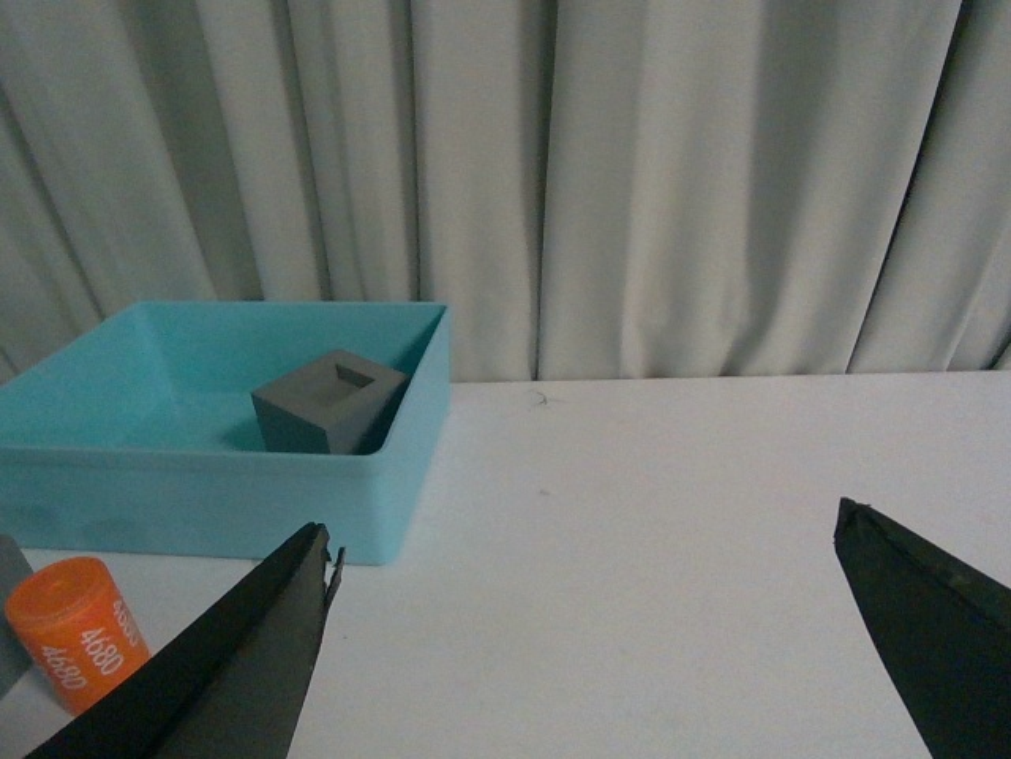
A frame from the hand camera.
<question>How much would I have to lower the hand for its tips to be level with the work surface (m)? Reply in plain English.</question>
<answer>The drop is 0.269 metres.</answer>
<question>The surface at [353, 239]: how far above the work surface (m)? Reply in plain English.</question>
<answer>Its height is 0.162 metres.</answer>
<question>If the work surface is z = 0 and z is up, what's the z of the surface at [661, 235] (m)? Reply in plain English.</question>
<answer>Its height is 0.156 metres.</answer>
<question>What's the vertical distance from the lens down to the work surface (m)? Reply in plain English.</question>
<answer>It's 0.341 metres up.</answer>
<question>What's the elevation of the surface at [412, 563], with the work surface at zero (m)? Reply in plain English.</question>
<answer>It's 0.000 metres up.</answer>
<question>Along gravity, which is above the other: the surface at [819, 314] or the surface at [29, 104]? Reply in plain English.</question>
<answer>The surface at [29, 104] is higher.</answer>
